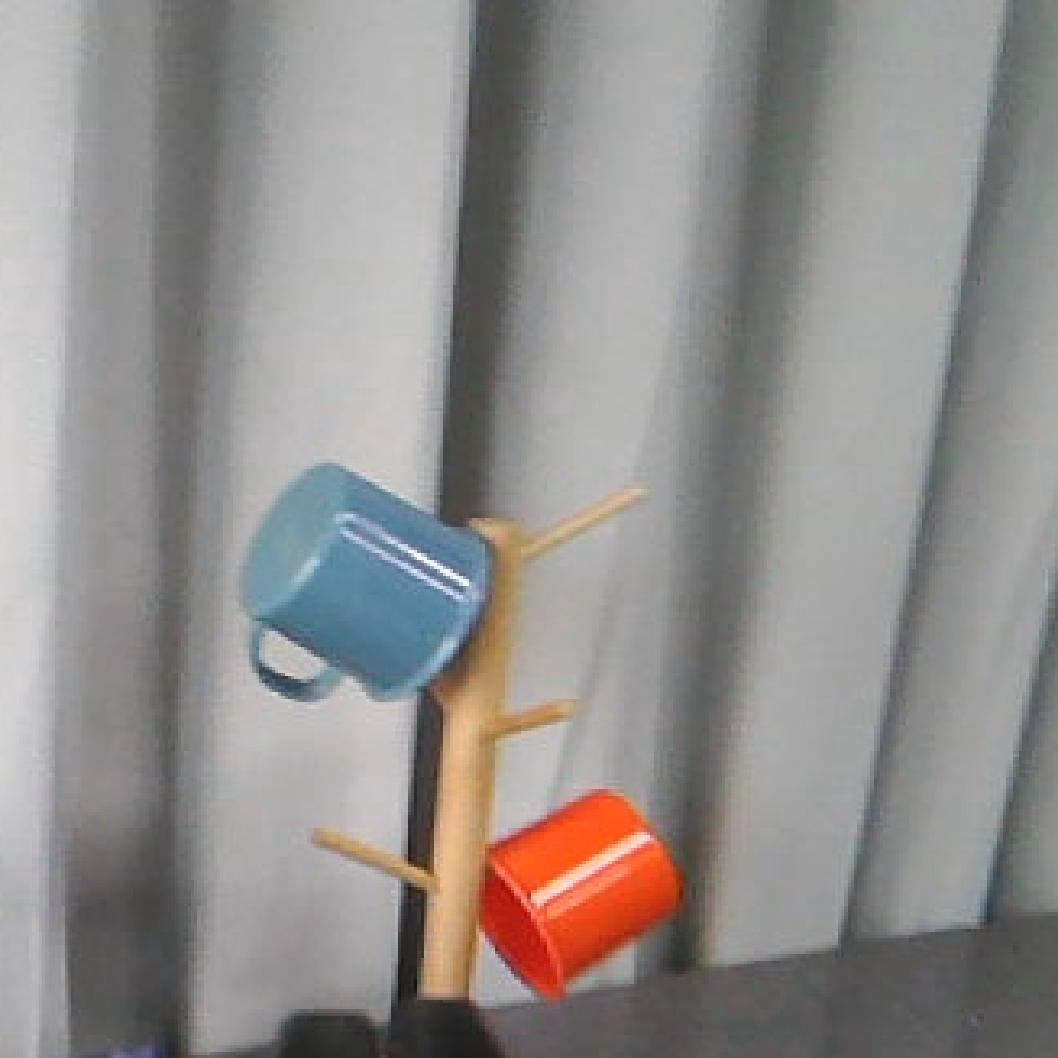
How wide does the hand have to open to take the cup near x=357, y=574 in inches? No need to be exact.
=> 3 inches
